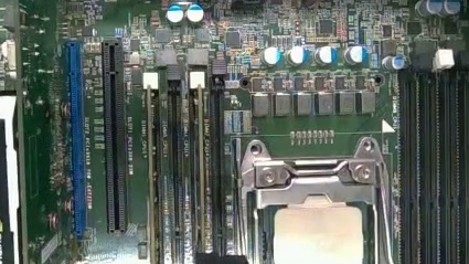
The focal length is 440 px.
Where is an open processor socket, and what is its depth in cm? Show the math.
Location: (315, 250)
Opposite edges: (244, 230), (388, 226)
Size in pixels = √((388 - 244)² + (230 - 226)²) = 144 px
Physical size ≈ 7.2 cm
Distance from the camera = focal length × physical size / size in pixels = 440 × 7.2 / 144 = 22.0 cm
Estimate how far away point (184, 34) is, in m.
0.212
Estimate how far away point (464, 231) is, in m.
0.218
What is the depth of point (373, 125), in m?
0.216
